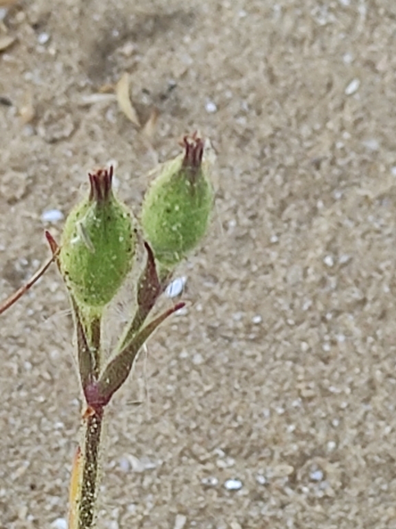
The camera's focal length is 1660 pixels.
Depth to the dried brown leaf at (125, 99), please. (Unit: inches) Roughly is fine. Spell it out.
nine inches
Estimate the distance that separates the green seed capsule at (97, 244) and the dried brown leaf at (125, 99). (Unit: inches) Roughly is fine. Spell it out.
four inches
